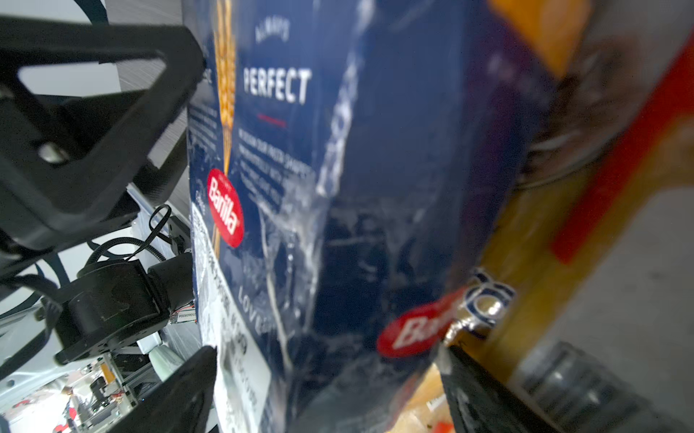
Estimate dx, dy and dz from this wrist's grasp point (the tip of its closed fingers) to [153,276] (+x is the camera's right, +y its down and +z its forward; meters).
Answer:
(-0.231, 0.018, 0.211)

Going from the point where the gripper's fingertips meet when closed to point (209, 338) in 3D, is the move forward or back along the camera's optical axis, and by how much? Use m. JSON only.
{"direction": "forward", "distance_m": 0.020}

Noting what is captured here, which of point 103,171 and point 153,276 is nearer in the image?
point 103,171

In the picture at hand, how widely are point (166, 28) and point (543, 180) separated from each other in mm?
126

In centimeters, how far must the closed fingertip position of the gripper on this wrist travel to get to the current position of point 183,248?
36.4

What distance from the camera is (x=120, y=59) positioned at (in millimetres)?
82

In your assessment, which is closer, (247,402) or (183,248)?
(247,402)

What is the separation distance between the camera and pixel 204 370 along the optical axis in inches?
3.25

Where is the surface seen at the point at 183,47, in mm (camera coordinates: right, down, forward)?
(-54, -56, 86)

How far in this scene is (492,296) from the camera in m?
0.076

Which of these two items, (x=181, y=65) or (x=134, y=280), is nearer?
(x=181, y=65)

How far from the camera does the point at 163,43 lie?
8.4cm

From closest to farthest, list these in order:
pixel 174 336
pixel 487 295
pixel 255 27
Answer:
pixel 255 27 < pixel 487 295 < pixel 174 336

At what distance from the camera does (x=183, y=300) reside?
0.323 meters

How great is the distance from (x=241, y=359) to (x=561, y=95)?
0.116 m

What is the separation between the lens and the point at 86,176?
0.078 m

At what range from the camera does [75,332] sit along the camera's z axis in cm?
23.6

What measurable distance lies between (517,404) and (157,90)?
145 millimetres

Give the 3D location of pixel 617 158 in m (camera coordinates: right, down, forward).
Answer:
(0.063, -0.012, 0.054)

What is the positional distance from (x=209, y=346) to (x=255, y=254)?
4.6 cm

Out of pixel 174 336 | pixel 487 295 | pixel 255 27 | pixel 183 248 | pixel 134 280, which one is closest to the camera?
pixel 255 27

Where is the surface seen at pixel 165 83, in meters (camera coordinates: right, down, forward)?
(-0.061, -0.045, 0.087)

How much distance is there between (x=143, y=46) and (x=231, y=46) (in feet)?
0.133

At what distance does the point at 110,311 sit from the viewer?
25.2 cm

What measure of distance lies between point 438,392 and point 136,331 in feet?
1.027

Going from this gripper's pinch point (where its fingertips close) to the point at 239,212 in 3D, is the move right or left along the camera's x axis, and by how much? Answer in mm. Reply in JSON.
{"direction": "left", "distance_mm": 30}

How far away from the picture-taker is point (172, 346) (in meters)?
0.611
